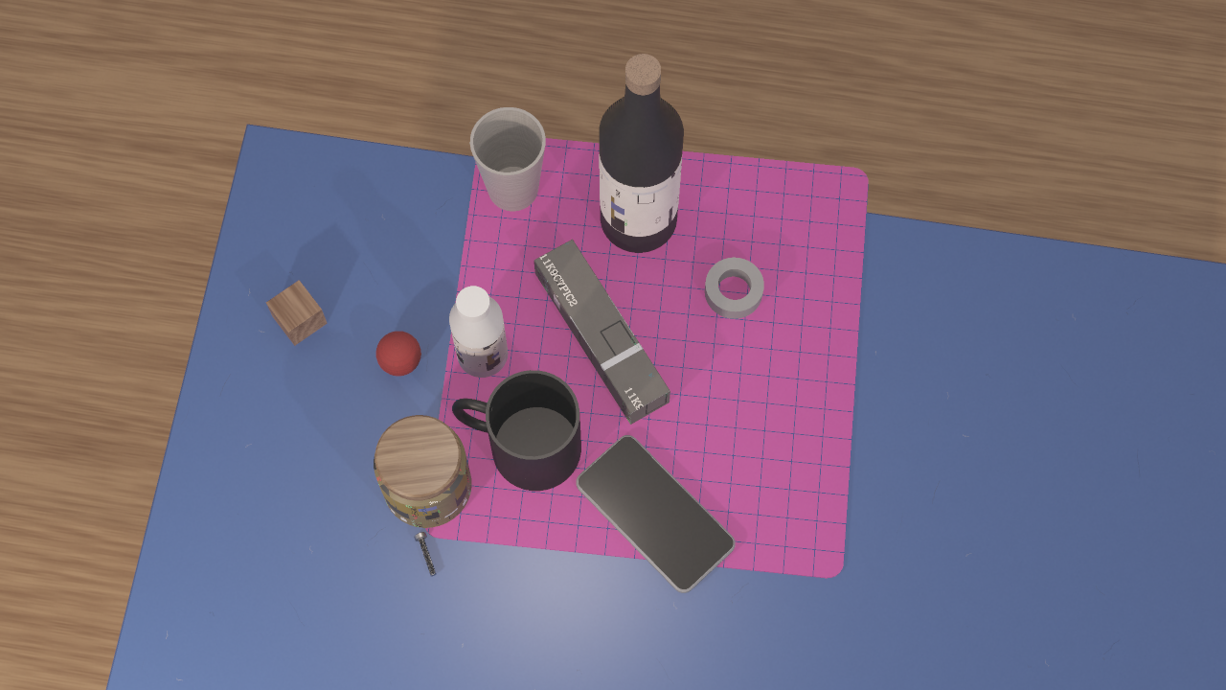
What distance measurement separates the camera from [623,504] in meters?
1.770

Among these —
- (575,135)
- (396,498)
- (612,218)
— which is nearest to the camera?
(396,498)

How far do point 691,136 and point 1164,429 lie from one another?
1.015m

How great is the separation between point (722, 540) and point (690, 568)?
0.133ft

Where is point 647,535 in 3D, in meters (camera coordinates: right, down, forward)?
(0.031, 0.175, 1.759)

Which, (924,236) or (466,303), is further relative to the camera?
(924,236)

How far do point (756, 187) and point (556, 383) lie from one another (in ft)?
1.045

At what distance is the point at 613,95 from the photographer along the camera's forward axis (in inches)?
105.47

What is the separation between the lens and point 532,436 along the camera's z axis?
179.7cm

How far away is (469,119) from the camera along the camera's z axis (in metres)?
2.666

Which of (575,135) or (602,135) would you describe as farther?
(575,135)

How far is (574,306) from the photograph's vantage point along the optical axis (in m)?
1.809

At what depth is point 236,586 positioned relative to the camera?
69.02 inches

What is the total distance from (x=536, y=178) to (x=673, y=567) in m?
0.394

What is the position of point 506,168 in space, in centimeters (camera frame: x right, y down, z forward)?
(-10.6, -17.5, 189.4)

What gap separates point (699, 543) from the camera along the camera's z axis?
1757 millimetres

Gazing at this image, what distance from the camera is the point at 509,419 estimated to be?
1803 mm

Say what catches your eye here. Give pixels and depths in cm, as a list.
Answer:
- block (296, 312): 180.6 cm
